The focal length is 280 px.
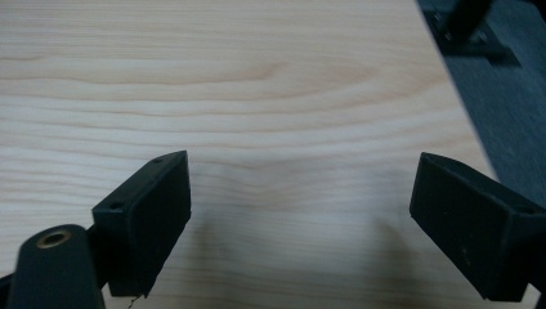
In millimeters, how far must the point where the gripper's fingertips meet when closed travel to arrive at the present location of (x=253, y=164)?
20

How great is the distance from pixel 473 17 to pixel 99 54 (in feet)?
4.406

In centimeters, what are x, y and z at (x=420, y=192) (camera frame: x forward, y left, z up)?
(8.8, -4.7, -1.2)

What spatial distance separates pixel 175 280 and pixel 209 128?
0.066 m

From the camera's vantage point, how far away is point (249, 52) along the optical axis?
6.29 inches

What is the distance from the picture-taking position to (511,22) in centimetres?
122.1

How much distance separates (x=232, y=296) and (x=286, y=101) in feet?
0.297

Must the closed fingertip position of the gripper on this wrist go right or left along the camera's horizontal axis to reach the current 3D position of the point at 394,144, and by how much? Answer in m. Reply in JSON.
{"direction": "right", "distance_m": 0.047}

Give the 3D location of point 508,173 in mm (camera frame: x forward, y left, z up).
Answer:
(832, -705, -57)

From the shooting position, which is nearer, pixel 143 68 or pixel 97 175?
pixel 97 175

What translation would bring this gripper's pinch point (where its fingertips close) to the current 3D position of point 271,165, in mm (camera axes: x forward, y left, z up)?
(9, 9, 2)

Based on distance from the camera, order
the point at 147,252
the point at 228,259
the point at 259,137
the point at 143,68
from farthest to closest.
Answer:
the point at 143,68
the point at 259,137
the point at 228,259
the point at 147,252

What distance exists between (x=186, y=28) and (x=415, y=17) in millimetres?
146

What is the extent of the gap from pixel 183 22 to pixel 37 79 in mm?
85

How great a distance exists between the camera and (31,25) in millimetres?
171

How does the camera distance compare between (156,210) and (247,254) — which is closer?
(156,210)

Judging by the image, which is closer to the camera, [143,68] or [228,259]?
[228,259]

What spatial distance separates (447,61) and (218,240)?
1.278 meters

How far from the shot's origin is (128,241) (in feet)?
0.199

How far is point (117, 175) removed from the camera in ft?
0.385

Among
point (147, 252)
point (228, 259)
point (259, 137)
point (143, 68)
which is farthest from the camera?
point (143, 68)

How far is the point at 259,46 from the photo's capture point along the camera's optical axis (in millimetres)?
162

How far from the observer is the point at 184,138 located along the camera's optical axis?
0.128 meters

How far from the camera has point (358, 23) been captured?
175mm

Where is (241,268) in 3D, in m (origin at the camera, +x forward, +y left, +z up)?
(0.100, 0.011, -0.041)

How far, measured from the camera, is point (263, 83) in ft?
0.482

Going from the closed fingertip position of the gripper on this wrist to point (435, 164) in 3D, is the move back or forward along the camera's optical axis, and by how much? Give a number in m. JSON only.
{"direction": "back", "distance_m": 0.031}
